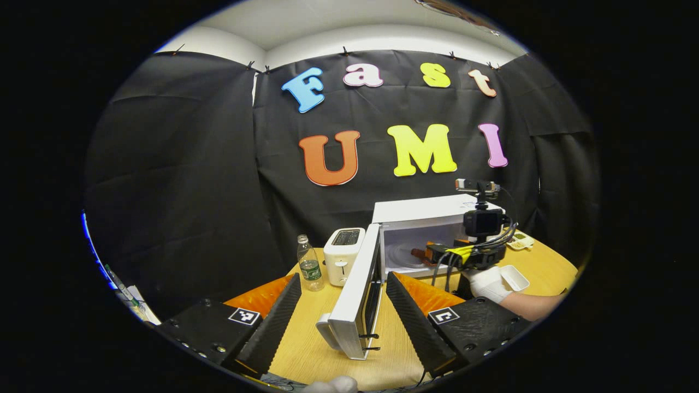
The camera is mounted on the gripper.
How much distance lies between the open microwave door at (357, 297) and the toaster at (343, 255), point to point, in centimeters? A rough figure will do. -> It's about 29 centimeters.
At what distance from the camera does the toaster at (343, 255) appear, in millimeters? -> Close to 458 millimeters.
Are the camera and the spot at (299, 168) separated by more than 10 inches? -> yes
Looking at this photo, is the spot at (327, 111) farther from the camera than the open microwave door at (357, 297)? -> yes
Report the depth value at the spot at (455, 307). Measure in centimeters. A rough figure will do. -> Somewhere near 7 centimeters.
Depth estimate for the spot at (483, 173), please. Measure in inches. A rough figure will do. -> 28 inches, roughly.
